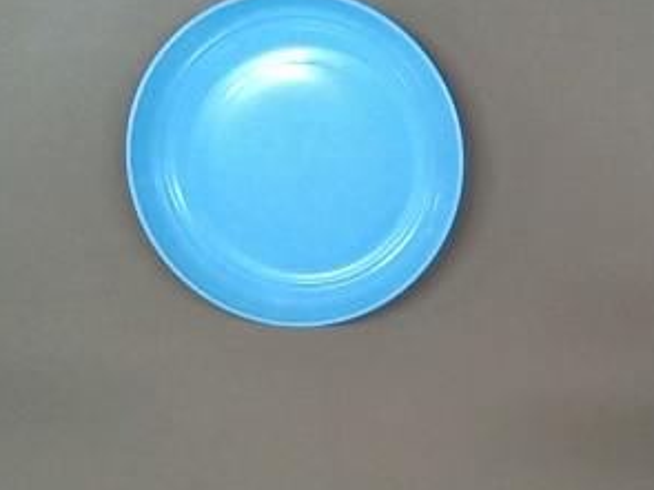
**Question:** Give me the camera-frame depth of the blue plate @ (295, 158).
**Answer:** Depth: 53.2cm.

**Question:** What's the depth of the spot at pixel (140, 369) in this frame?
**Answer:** Roughly 57.3cm.

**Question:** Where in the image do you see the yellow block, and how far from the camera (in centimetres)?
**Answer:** There isn't a yellow block in this view.

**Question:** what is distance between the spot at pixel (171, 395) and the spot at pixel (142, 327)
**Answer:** My estimate is 4.9cm.

